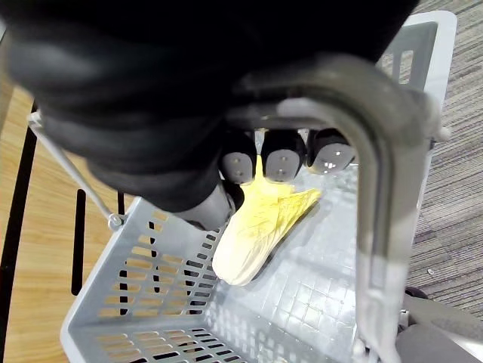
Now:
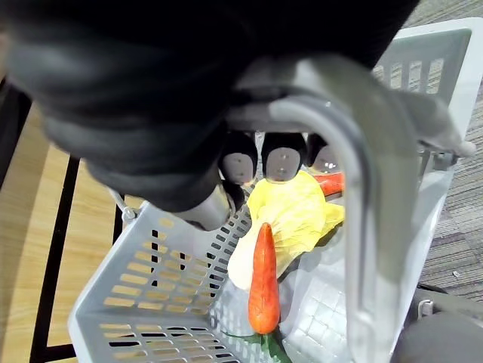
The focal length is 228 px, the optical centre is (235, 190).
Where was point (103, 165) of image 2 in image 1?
on the gripper
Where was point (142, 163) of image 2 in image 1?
on the gripper
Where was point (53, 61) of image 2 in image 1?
on the gripper
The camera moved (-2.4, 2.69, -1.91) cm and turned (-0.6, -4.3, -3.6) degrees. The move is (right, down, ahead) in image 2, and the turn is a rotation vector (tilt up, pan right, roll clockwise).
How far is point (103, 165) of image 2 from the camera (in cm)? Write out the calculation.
Match in image 1: it moves with the camera, so can't triangulate
Depth by eye ≈ 6.2 cm
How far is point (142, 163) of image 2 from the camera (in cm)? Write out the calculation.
Match in image 1: it moves with the camera, so can't triangulate
Depth by eye ≈ 6.0 cm
